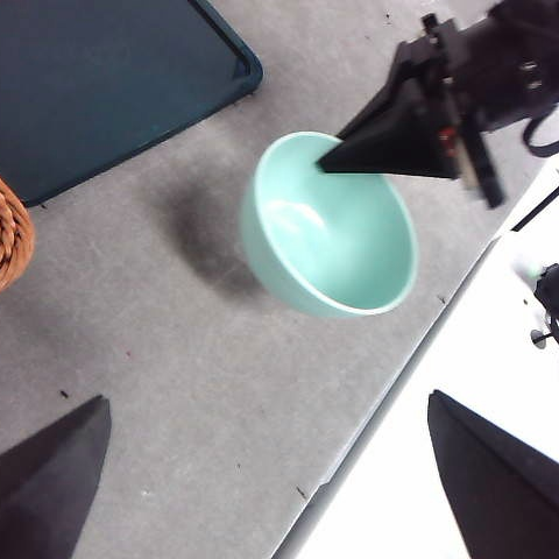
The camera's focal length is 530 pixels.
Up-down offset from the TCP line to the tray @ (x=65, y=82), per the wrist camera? Up 71 millimeters
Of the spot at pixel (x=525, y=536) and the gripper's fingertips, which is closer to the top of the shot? The gripper's fingertips
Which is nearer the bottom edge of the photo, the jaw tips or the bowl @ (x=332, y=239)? The jaw tips
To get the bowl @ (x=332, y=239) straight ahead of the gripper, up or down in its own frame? Down
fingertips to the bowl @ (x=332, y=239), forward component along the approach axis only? 263 millimeters
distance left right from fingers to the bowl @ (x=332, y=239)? Right 44 millimeters
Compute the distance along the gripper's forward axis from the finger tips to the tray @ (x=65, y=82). 304 millimeters
